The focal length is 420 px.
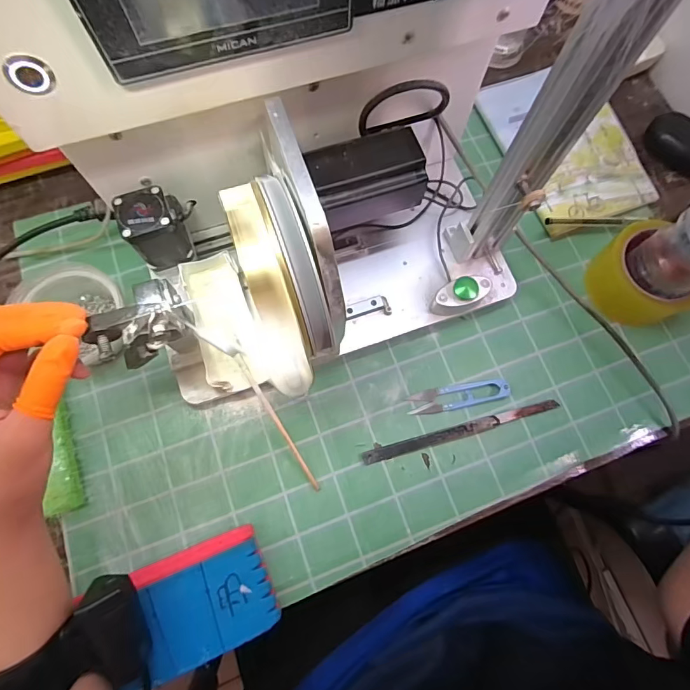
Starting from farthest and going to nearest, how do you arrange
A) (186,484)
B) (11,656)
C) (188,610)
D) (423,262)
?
(423,262), (186,484), (188,610), (11,656)

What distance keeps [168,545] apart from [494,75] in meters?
0.649

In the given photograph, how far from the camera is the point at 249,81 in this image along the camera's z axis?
0.854 feet

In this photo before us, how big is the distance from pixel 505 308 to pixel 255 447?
0.970ft

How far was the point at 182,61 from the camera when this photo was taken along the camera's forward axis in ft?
0.768

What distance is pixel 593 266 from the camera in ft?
1.469

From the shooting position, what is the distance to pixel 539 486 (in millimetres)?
397

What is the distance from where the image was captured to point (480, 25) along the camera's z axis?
28.6cm

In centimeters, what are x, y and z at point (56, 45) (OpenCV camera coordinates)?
(-14.5, -15.0, 21.5)

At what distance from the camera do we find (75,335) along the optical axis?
27.7cm

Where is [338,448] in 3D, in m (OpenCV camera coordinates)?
(-0.006, 0.100, 0.406)

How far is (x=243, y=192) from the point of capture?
0.868 feet

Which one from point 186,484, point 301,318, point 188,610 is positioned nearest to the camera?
point 301,318

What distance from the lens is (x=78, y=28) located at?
206 mm

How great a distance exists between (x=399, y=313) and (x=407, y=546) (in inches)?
8.66

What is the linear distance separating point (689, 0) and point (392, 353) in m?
0.571

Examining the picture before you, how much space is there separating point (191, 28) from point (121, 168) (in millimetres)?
159

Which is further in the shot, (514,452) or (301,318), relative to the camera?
(514,452)

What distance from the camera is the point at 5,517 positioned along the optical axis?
0.853ft

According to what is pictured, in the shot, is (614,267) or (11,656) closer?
(11,656)

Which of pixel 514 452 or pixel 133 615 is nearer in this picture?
pixel 133 615

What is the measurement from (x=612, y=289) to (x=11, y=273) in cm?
62.7

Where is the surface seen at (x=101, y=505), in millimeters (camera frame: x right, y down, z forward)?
(-223, 148, 389)
